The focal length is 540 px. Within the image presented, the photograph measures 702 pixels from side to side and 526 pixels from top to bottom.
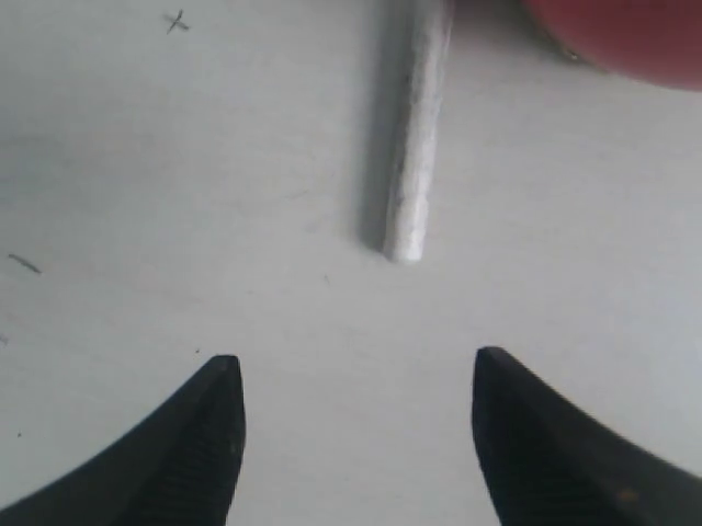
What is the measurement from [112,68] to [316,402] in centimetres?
14.5

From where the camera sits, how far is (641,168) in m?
0.190

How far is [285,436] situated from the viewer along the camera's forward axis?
21.4 centimetres

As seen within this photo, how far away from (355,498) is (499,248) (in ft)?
0.375

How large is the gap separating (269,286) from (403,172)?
6.6cm

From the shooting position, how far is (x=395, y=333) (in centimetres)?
20.5

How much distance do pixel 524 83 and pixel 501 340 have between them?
93 millimetres

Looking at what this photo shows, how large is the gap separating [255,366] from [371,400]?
47mm

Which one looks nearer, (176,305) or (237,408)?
(237,408)

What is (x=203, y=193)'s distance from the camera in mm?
200

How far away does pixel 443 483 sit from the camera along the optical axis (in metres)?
0.213

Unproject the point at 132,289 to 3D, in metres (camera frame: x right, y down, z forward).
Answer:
(-0.083, 0.018, 0.208)

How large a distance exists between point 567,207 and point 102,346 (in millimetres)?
183

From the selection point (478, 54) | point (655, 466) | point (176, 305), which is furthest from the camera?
point (176, 305)

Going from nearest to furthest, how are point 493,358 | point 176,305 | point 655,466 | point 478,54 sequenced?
point 655,466, point 493,358, point 478,54, point 176,305

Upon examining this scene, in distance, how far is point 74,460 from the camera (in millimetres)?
222

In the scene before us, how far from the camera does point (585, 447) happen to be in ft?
0.255

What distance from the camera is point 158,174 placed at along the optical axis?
200 mm

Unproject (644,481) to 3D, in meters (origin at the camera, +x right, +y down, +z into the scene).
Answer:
(0.037, 0.030, 0.068)

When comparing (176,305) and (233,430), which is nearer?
(233,430)

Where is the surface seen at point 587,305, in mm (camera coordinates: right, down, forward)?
(87, 23, 199)

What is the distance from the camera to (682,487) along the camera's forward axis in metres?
0.067

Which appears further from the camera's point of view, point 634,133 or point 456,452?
point 456,452
